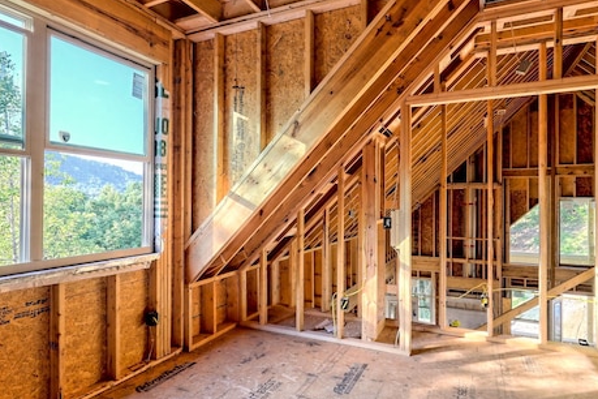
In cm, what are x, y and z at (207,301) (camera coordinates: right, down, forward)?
(-98, 109, 385)

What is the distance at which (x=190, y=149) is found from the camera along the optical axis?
133 inches

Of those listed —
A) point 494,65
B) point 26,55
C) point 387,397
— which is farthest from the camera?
point 494,65

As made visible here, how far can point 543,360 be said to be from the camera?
3376mm

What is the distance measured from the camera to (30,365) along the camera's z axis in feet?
7.55

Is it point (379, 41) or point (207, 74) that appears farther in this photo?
point (207, 74)

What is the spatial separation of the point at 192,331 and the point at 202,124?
2.00 m

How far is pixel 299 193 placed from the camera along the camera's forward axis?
151 inches

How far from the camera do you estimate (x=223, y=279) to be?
4.14 m

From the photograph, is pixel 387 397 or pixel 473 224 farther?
pixel 473 224

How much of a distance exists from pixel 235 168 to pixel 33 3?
1.77 metres

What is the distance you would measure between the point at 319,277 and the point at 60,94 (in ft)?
13.8

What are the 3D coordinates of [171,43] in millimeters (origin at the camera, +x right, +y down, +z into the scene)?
(-1144, -1385, 3220)

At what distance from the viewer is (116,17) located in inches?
106

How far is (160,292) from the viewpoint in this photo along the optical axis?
3.19m

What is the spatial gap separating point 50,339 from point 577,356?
440cm

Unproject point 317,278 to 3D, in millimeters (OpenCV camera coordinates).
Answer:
(264, 1212, 5643)

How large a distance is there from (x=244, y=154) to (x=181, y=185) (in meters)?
0.66

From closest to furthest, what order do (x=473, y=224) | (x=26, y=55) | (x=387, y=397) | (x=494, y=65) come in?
(x=26, y=55)
(x=387, y=397)
(x=494, y=65)
(x=473, y=224)

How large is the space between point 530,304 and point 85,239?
5740mm

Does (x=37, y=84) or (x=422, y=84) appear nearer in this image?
(x=37, y=84)

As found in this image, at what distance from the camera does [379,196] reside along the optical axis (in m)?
3.72

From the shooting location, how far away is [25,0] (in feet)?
6.97
